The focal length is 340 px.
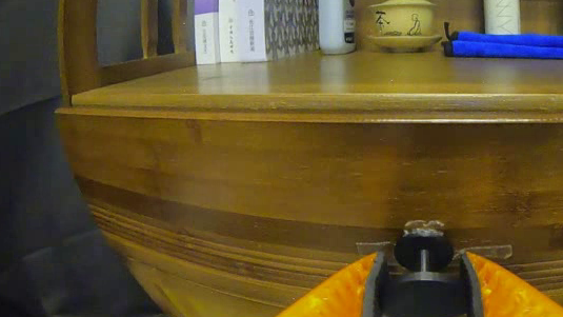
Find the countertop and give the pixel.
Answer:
(425, 87)

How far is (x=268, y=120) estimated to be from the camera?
0.566 ft

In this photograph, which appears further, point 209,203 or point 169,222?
point 169,222

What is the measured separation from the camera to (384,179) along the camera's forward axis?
156 mm

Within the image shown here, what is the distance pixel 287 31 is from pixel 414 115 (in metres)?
0.287

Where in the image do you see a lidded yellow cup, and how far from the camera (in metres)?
(403, 20), 0.325 metres

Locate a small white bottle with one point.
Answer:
(337,2)

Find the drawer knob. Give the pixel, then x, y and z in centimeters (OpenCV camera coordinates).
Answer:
[425,280], at (5.1, 5.7, 12.0)

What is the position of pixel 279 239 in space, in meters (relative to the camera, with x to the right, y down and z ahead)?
(-0.004, 0.052, 0.194)

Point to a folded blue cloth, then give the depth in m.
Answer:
(517, 44), 0.247 m

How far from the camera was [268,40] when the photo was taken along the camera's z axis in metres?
0.348

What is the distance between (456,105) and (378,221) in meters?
0.075

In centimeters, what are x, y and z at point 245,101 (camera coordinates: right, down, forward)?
(-2.0, -3.3, 18.1)

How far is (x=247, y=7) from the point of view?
0.335 metres

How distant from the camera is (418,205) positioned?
0.153 m

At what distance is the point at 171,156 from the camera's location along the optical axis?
0.687ft

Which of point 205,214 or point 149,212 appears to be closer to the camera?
point 205,214

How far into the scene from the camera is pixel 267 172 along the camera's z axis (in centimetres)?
18.1

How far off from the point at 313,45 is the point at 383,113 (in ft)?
1.118

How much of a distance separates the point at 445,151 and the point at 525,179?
42mm

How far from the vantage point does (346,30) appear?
1.189 feet
